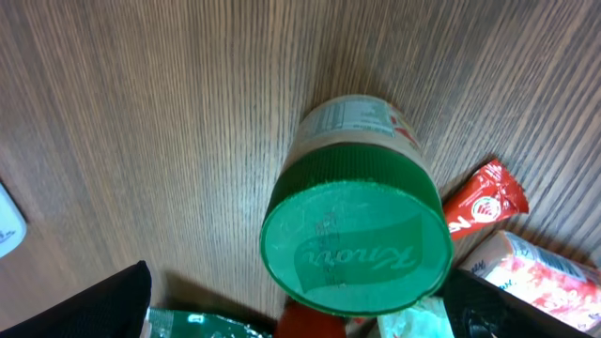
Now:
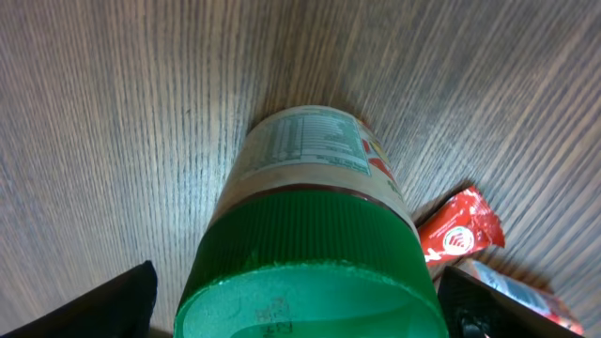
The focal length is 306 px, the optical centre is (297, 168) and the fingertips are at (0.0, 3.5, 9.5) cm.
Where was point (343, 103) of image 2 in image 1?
[376, 92]
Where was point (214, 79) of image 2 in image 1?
[274, 80]
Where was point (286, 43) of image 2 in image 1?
[329, 48]
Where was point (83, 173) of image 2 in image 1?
[175, 161]
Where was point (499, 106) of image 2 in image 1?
[512, 86]
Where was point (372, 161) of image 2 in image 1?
[397, 130]
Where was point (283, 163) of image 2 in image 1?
[329, 132]
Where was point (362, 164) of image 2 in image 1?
[389, 130]
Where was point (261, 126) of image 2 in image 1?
[311, 113]
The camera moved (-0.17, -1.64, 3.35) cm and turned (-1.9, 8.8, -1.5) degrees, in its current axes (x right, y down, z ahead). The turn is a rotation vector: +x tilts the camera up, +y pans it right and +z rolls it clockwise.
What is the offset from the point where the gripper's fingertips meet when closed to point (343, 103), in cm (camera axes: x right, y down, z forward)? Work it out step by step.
Match in image 1: (376, 92)
Lens distortion: small
Corrected for the turn = (376, 92) rotated by (1.9, -8.8, 1.5) degrees = (330, 85)
Shift in y = 85 - 103 = -18 px
Pixels from centre = 85 - 168 = -83 px
Depth = (focal length * move down - pixels from centre * move ahead) / shift = (306 * (-1.64) - (-83) * 3.35) / (-18) = (-501.84 - (-278.05)) / (-18) = -223.79 / (-18) = 12.4 cm
Right of the camera = (x - centre x) * depth / focal length = (343 - 297) * 12.4 / 306 = 1.9 cm
Down from the camera = (y - centre y) * depth / focal length = (103 - 168) * 12.4 / 306 = -2.6 cm
From the fingertips = (right, down, depth) - fingertips = (1.9, -2.6, 12.4) - (0.0, 3.5, 9.5) = (1.9, -6.1, 2.9) cm
Is that point where the fingertips would close? no
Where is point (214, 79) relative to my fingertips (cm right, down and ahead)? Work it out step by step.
Match in image 1: (274, 80)
Lens distortion: small
Corrected for the turn = (274, 80) rotated by (1.9, -8.8, 1.5) degrees = (228, 65)
Shift in x = 228 - 214 = 14 px
Pixels from centre = 228 - 297 = -69 px
Depth = (focal length * move right - pixels from centre * move ahead) / shift = (306 * (-0.17) - (-69) * 3.35) / 14 = (-52.02 - (-231.15)) / 14 = 179.13 / 14 = 12.8 cm
Right of the camera = (x - centre x) * depth / focal length = (214 - 297) * 12.8 / 306 = -3.5 cm
Down from the camera = (y - centre y) * depth / focal length = (79 - 168) * 12.8 / 306 = -3.7 cm
From the fingertips = (right, down, depth) - fingertips = (-3.5, -3.7, 12.8) - (0.0, 3.5, 9.5) = (-3.5, -7.2, 3.3) cm
Is that point where the fingertips would close? no
